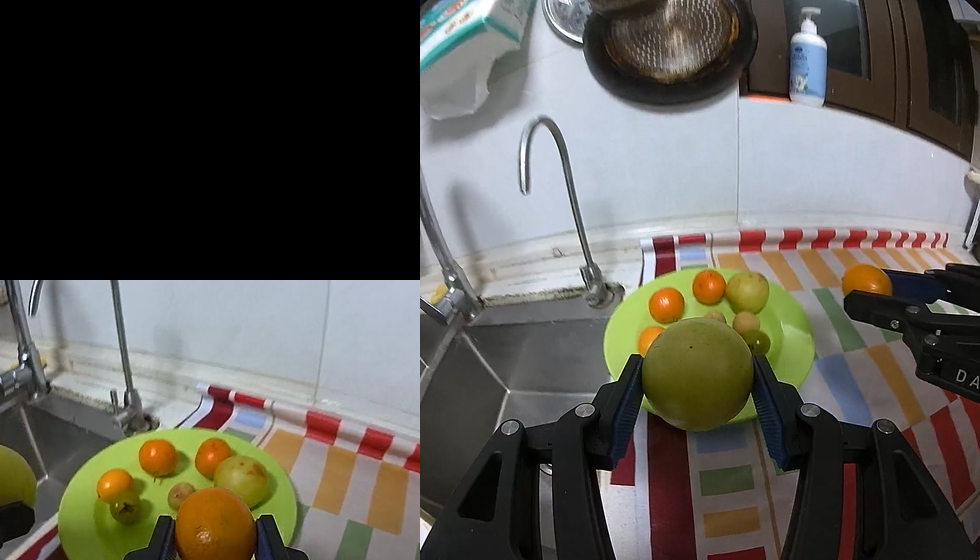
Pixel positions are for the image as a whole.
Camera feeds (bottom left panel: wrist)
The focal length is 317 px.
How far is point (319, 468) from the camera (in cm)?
34.1
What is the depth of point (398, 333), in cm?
28.3
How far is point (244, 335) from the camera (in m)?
0.382
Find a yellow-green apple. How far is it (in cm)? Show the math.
Pixel: (243, 480)
Edge pixels: (220, 464), (270, 496)
Size in the image = √((270 − 220)² + (496 − 464)²) = 59 px
Real size ≈ 5.2 cm
Depth = focal length × real size / size in the image = 317 × 5.2 / 59 = 27.9 cm
